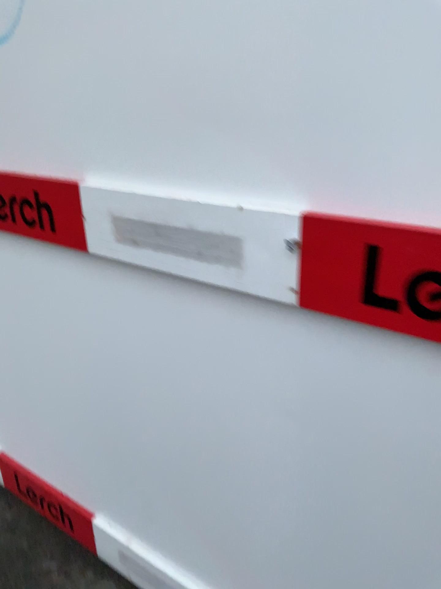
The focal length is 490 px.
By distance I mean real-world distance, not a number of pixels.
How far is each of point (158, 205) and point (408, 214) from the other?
431mm

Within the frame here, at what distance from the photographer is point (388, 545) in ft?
2.71

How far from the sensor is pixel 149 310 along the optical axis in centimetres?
100

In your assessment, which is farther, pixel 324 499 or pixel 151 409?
pixel 151 409

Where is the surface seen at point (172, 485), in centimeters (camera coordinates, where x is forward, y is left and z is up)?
(116, 11, -47)

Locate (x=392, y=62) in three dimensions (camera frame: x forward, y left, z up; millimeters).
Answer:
(581, -205, 267)

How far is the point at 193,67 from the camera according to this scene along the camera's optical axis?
2.46ft

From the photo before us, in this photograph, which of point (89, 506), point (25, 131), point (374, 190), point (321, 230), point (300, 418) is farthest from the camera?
point (89, 506)

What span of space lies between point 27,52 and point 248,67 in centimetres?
54

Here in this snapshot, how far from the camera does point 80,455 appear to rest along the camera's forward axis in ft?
4.57

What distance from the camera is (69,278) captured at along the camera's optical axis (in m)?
1.15

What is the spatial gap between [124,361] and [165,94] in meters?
0.59

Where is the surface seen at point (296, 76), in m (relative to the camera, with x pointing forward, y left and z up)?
(0.66, -0.10, 0.28)

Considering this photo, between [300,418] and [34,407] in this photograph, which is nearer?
[300,418]

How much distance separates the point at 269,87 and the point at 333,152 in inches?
5.1

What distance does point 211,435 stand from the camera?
40.1 inches

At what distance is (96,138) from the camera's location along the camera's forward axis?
3.06 feet

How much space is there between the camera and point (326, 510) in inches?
34.8

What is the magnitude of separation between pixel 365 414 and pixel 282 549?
1.35 feet

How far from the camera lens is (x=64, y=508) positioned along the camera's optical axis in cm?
153

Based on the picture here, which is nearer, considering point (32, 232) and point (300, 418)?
point (300, 418)

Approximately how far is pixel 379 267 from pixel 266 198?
0.66 ft

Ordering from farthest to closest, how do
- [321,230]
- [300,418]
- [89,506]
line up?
[89,506]
[300,418]
[321,230]
